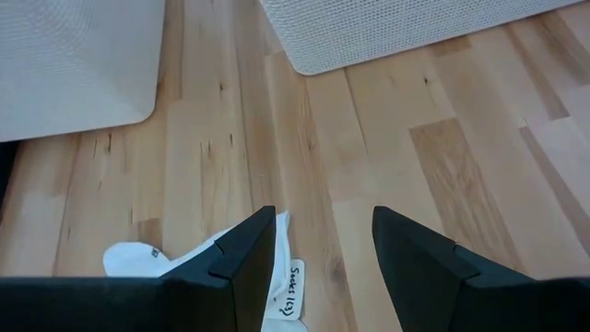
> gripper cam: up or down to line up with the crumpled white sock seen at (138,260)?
down
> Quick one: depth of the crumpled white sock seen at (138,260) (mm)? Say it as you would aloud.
two hundred ninety-one millimetres
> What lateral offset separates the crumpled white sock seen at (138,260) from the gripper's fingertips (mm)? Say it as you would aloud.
one hundred sixty-seven millimetres left
